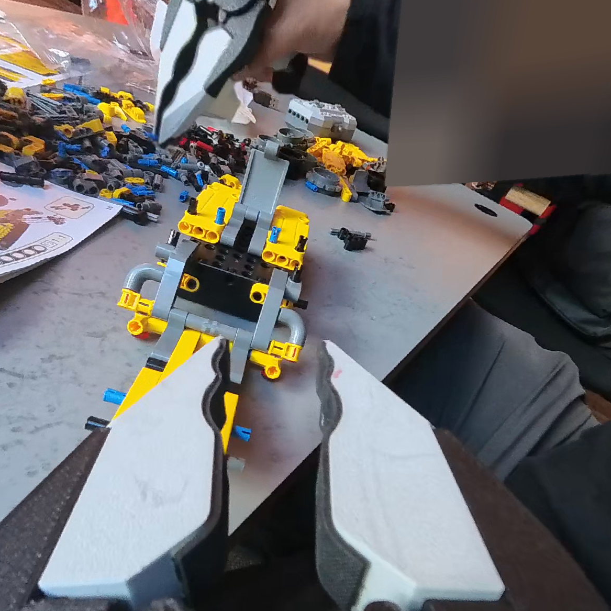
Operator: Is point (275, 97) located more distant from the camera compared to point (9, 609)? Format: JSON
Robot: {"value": true}
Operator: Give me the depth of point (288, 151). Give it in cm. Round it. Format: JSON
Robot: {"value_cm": 47}
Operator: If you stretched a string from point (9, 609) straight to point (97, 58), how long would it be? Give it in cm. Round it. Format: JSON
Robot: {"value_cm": 56}
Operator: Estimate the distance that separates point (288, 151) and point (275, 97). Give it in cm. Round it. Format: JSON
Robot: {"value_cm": 34}
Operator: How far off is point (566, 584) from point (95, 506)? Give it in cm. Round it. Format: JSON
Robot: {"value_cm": 8}
